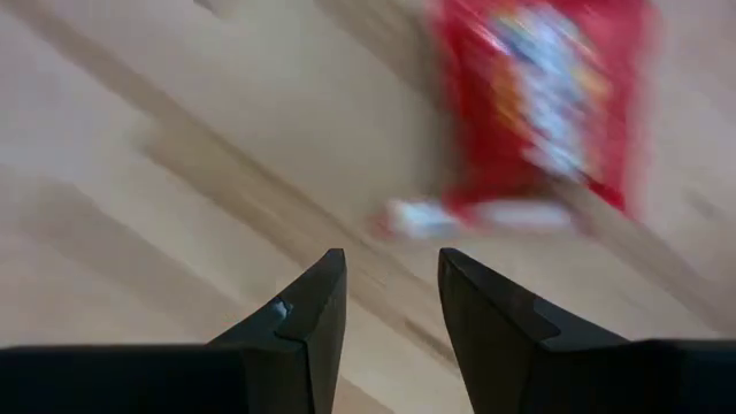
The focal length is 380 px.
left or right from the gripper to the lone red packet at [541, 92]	right
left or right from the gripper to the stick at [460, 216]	right
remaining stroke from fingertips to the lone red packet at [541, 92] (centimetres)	2.5
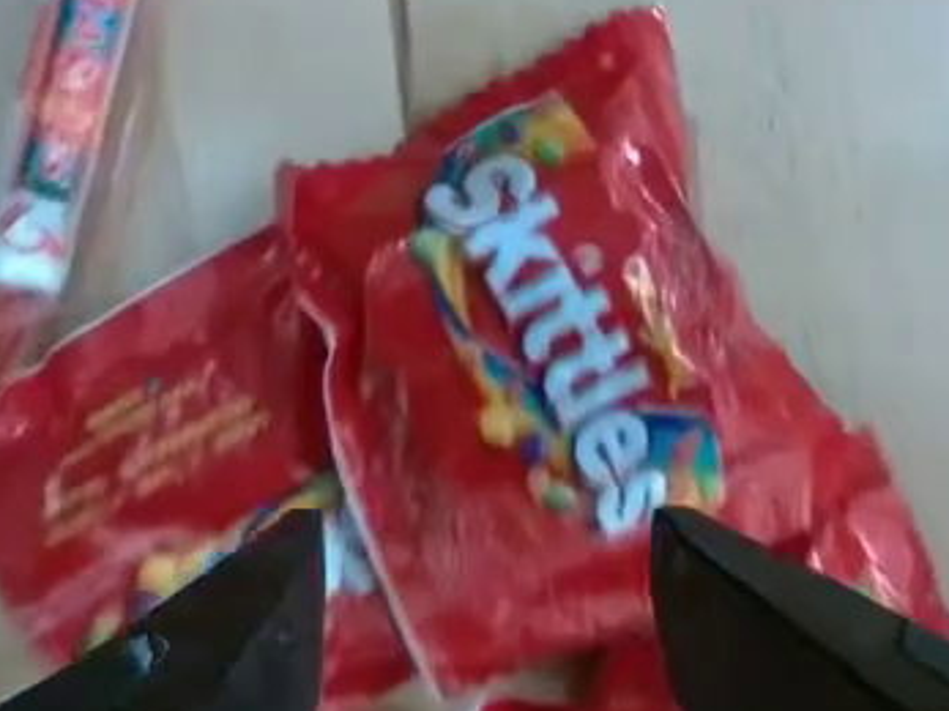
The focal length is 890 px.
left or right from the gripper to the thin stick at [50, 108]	left
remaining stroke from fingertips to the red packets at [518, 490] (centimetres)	1.5
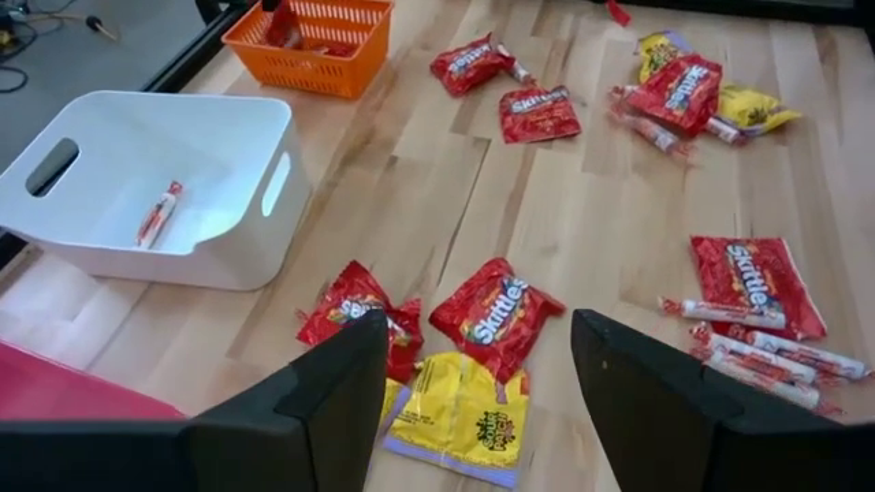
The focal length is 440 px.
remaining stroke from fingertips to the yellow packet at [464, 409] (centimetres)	13.1
